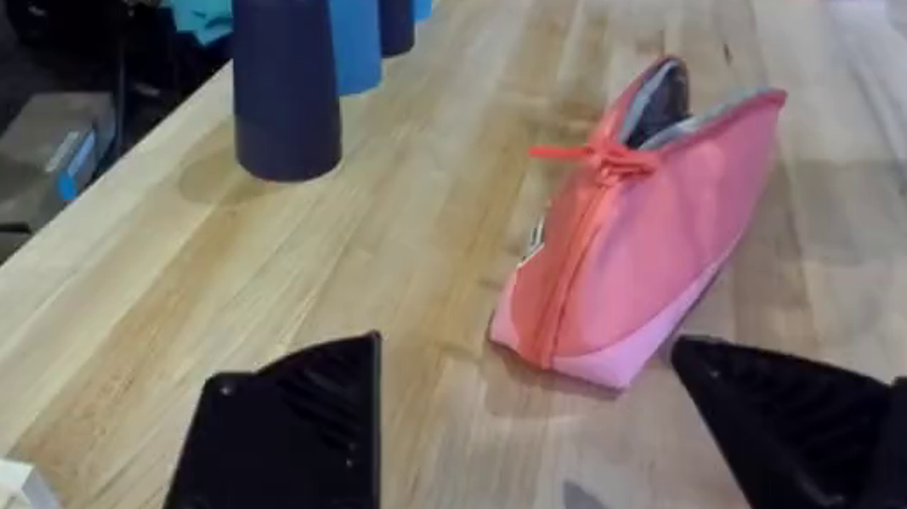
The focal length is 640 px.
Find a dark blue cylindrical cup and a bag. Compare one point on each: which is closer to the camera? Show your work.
Dark blue cylindrical cup: pixel (285, 99), depth: about 40.4 cm
Bag: pixel (646, 220), depth: about 29.6 cm
Depths: 29.6 < 40.4
Answer: bag
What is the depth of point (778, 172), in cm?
47.7
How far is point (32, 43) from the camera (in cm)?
240.7
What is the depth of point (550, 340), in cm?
31.0
